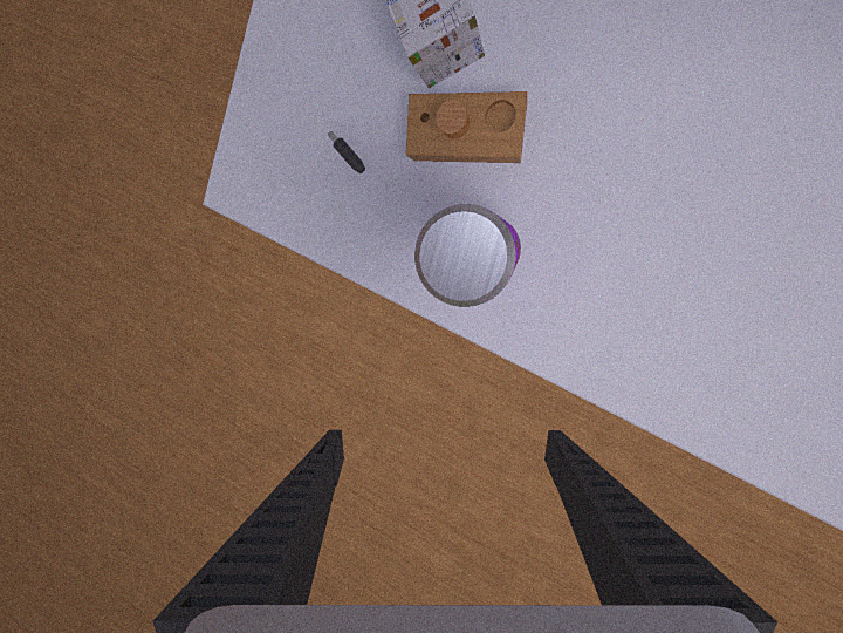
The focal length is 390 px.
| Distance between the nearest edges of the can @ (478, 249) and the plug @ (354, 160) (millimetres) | 99 millimetres |
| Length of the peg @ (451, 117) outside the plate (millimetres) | 16 millimetres |
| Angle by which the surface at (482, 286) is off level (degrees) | 1° |
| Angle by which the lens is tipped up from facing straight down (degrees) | 19° |
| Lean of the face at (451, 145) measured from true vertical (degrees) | 90° |
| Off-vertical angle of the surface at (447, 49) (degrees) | 0° |
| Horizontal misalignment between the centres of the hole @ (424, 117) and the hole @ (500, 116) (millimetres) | 56 millimetres |
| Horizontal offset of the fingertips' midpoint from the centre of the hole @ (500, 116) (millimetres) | 168 millimetres |
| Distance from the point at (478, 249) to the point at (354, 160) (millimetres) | 187 millimetres |
